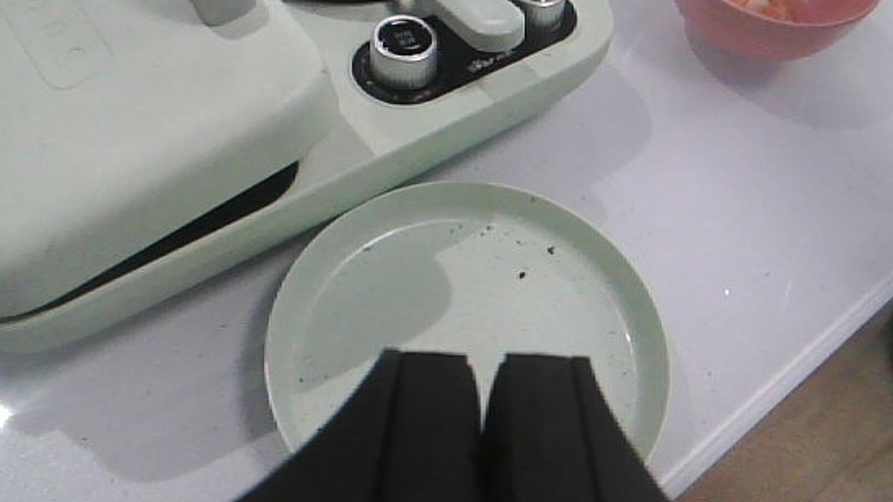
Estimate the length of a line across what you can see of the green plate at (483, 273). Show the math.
Physical size ~ 18.4 cm
Edges: (271, 314), (659, 321)
Size in the image = sqrt((659 - 271)**2 + (321 - 314)**2) = 388 px
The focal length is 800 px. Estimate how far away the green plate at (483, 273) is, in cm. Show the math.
Distance from the camera = focal length * physical size / size in the image = 800 * 18.4 / 388 = 37.9 cm
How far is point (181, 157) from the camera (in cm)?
30.2
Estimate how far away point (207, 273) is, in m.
0.356
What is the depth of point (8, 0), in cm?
33.0
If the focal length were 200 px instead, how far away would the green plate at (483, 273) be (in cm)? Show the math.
Distance from the camera = focal length * physical size / size in the image = 200 * 18.4 / 388 = 9.5 cm
